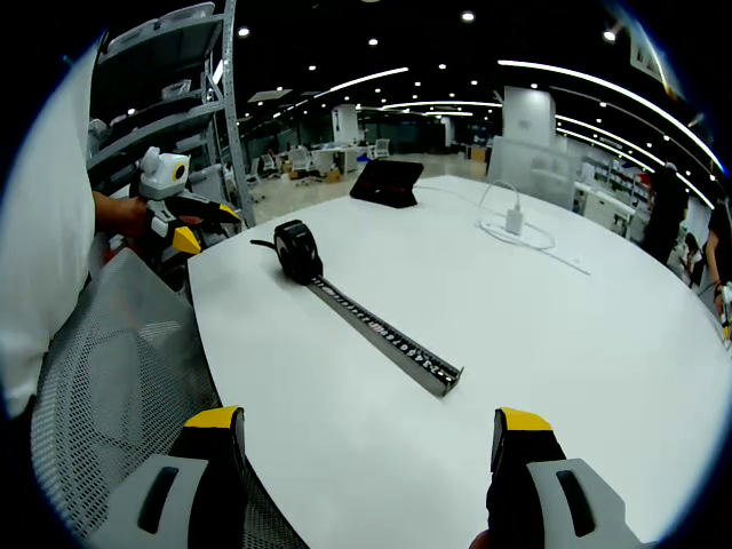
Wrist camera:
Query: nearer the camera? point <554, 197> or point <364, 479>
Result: Point <364, 479>, I think.
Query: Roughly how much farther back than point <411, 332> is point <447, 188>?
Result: That's about 483 mm.
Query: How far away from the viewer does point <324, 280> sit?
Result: Roughly 340 mm from the viewpoint.
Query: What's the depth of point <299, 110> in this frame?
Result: Roughly 4455 mm.
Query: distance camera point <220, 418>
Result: The camera is 84 mm from point <220, 418>.
